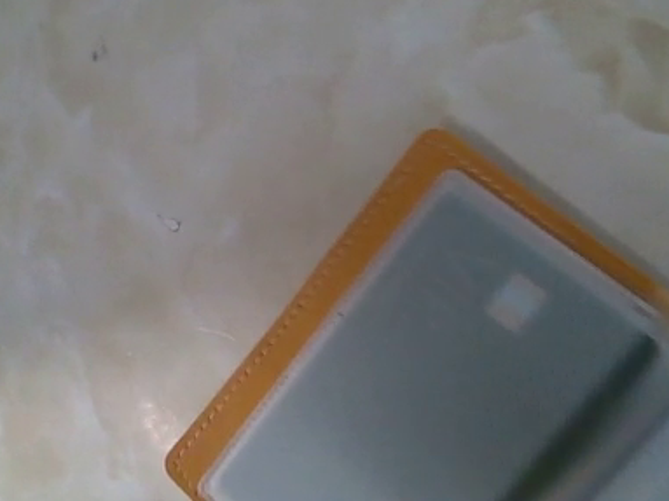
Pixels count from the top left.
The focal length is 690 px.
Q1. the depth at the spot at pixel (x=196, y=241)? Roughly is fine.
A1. About 18 centimetres.

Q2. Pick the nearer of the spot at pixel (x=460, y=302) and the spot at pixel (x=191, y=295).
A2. The spot at pixel (x=460, y=302).

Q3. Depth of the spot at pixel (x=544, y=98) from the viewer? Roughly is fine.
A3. About 16 centimetres.

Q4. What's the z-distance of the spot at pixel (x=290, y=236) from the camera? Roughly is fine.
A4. About 17 centimetres.

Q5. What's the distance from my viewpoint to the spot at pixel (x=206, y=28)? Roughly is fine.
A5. About 19 centimetres.

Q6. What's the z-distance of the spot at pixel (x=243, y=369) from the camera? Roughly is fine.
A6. About 17 centimetres.

